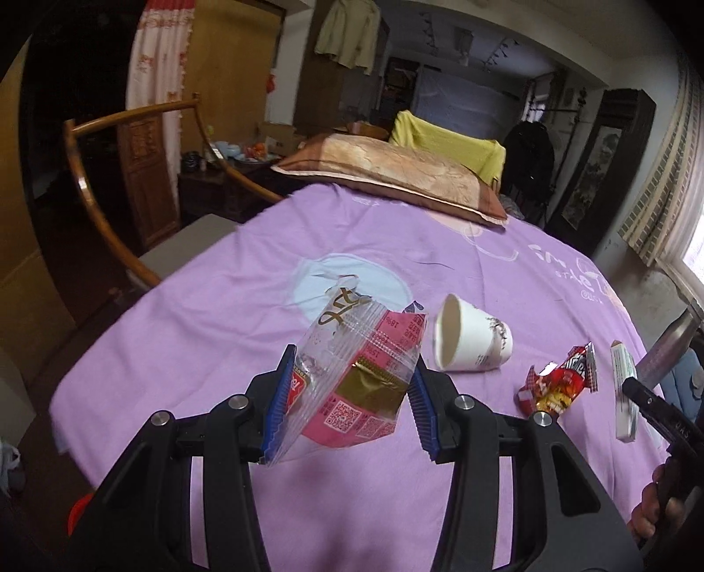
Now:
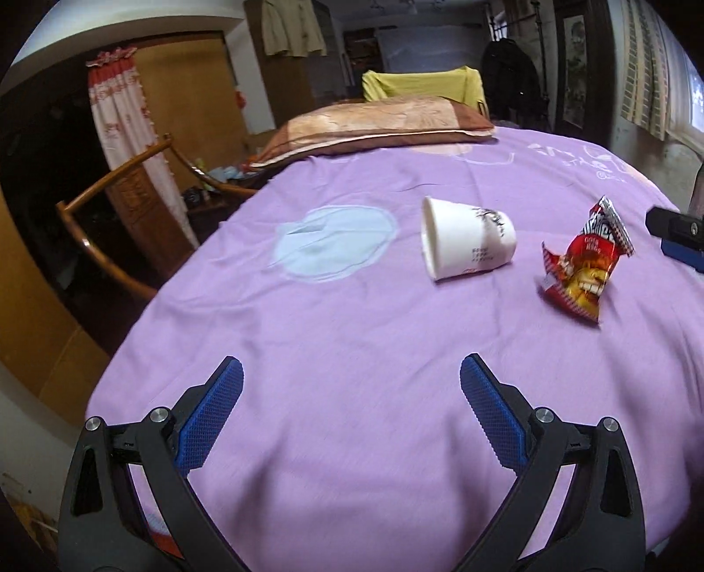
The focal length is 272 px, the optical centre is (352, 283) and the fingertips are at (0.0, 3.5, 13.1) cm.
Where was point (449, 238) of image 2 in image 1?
[466, 343]
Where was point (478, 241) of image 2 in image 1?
[485, 350]
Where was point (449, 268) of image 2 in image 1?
[456, 365]
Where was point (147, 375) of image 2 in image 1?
[143, 389]
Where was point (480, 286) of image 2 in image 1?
[473, 385]
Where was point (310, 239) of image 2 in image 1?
[332, 288]
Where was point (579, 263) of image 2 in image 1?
[553, 387]
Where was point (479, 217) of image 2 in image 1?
[491, 328]
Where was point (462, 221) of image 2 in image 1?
[479, 330]
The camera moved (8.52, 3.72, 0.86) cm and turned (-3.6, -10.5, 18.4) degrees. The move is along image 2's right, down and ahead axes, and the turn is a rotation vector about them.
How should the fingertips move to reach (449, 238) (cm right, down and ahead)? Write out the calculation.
Same point in image 1: (466, 343)
Lens distortion: too large to triangulate
Estimated depth ≈ 22.0 cm
Right of the camera ≈ 8.3 cm
Down from the camera ≈ -3.9 cm
From the fingertips = (right, down, depth) - fingertips = (8.3, -3.9, 22.0) - (0.0, 3.5, 13.1) = (8.3, -7.4, 8.9) cm
Would closing now pinch that exact spot? no
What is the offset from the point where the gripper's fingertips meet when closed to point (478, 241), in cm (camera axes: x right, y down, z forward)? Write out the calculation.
Same point in image 1: (485, 350)
Lens distortion: too large to triangulate
Estimated depth ≈ 22.0 cm
Right of the camera ≈ 11.1 cm
Down from the camera ≈ -3.7 cm
From the fingertips = (right, down, depth) - fingertips = (11.1, -3.7, 22.0) - (0.0, 3.5, 13.1) = (11.1, -7.2, 8.9) cm
Would closing now pinch that exact spot? no
